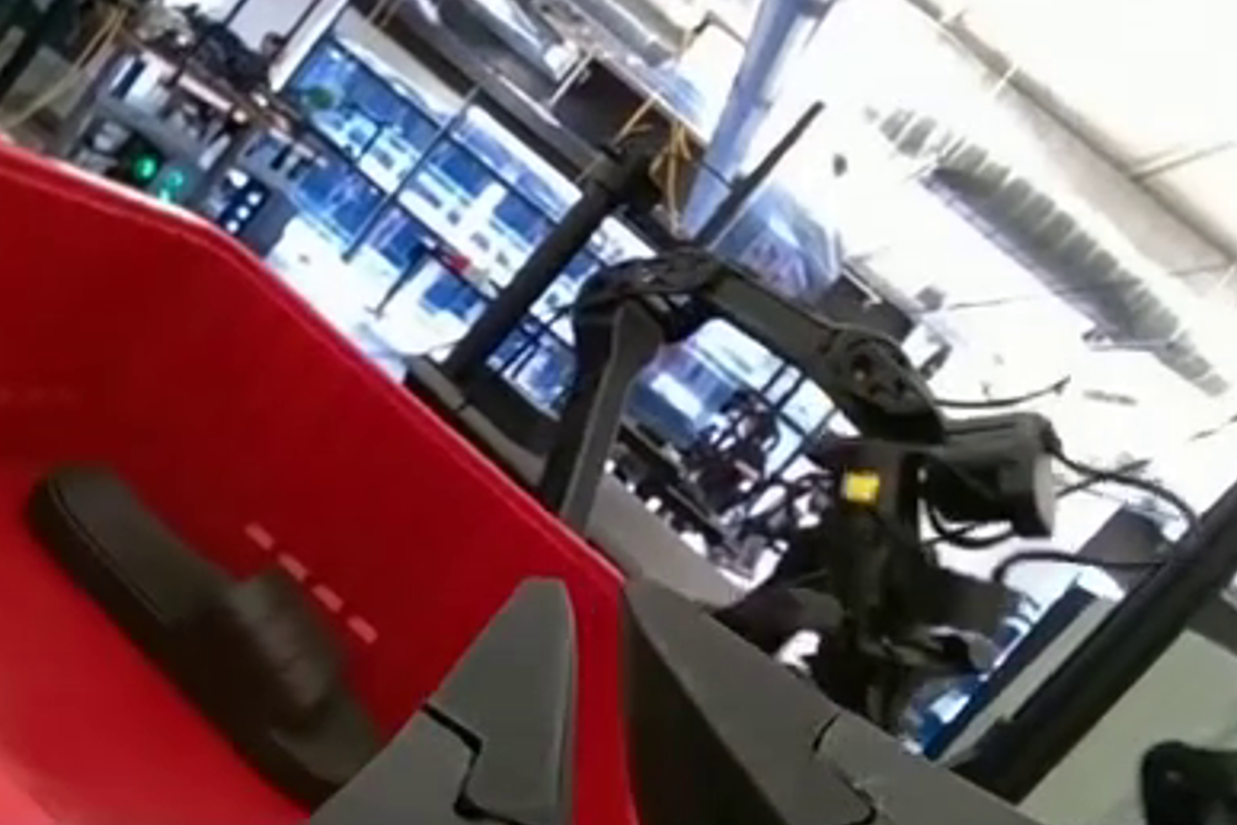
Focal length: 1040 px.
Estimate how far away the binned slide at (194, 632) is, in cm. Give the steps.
True size ≈ 7.3 cm
Endpoints: (160, 667), (250, 577)
Apparent size = sqrt((250 - 160)^2 + (667 - 577)^2) = 127 px
Distance from the camera = focal length * true size / apparent size = 1040 * 7.3 / 127 = 59.8 cm
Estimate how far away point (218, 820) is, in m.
0.535
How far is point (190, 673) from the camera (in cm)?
60.2
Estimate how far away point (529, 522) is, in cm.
68.8
